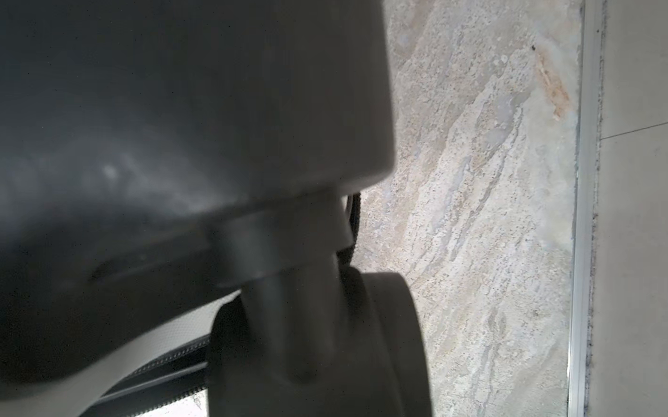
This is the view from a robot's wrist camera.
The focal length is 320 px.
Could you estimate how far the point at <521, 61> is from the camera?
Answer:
about 28.9cm
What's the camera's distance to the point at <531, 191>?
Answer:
about 28.9cm
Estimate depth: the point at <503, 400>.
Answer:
about 28.2cm
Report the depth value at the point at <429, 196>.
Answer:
about 27.3cm
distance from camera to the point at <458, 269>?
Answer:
about 27.7cm
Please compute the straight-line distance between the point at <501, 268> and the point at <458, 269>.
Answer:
about 4.1cm
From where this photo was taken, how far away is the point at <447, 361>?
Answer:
about 27.4cm
